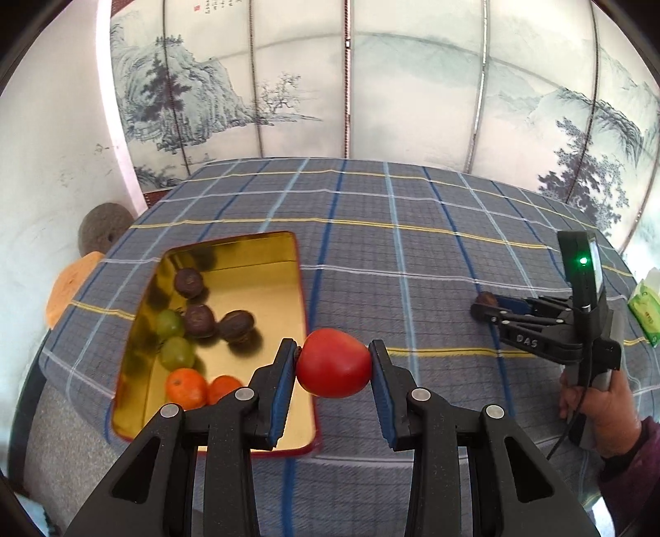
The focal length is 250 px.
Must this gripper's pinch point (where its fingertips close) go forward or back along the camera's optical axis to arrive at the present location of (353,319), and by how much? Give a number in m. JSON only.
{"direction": "forward", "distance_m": 0.134}

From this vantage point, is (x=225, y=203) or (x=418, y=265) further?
(x=225, y=203)

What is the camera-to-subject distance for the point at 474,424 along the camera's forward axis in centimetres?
6.0

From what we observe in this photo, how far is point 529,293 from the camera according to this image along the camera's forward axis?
0.931ft

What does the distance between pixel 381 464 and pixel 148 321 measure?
267 mm

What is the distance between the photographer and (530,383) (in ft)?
0.63

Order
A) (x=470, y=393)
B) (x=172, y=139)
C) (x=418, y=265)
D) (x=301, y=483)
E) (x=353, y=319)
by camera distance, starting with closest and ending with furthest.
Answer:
(x=301, y=483)
(x=470, y=393)
(x=353, y=319)
(x=418, y=265)
(x=172, y=139)

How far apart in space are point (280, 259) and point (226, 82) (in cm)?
114.6

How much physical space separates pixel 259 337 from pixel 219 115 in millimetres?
1251

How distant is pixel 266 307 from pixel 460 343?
21.5 cm

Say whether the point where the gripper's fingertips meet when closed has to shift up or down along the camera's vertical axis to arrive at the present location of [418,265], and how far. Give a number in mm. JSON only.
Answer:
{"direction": "up", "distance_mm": 54}

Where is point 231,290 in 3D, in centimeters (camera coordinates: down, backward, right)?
(1.3, -29.3, -12.1)

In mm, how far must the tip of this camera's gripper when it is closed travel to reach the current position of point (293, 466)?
121

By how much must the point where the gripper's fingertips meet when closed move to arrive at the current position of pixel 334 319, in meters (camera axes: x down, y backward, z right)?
(0.007, -0.134, 0.004)

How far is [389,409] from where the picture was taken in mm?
69

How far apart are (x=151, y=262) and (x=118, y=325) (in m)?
0.13

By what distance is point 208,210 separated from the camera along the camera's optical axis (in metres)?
0.45

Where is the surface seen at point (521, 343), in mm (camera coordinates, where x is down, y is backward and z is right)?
(54, -164, 160)

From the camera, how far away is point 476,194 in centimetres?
49.8

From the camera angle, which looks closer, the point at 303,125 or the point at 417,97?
the point at 417,97

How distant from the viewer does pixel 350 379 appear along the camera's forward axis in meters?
0.10

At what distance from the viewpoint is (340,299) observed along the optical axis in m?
0.28

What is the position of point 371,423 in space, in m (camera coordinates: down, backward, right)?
(0.121, -0.188, 0.034)

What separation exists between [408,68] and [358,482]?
1.04 m

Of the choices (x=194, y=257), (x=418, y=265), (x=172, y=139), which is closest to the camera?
(x=194, y=257)

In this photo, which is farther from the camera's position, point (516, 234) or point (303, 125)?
point (303, 125)

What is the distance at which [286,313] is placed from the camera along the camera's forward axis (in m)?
0.27
